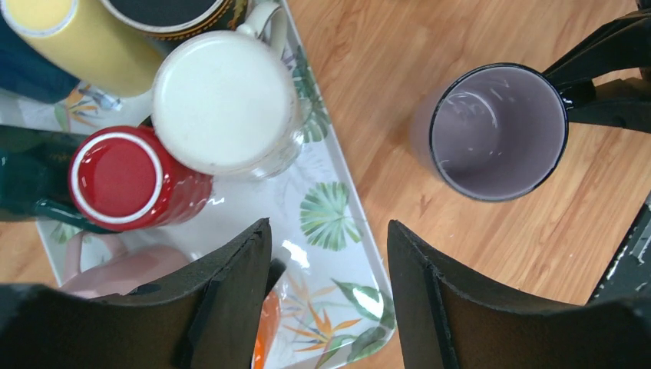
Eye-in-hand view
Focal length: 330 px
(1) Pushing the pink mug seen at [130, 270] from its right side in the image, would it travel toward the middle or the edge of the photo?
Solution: the edge
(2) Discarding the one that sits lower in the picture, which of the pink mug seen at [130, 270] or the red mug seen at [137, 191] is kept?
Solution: the red mug
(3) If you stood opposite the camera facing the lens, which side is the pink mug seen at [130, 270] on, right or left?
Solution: right
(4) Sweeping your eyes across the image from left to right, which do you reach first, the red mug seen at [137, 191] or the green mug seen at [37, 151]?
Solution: the green mug
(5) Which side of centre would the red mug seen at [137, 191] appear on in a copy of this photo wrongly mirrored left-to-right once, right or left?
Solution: right
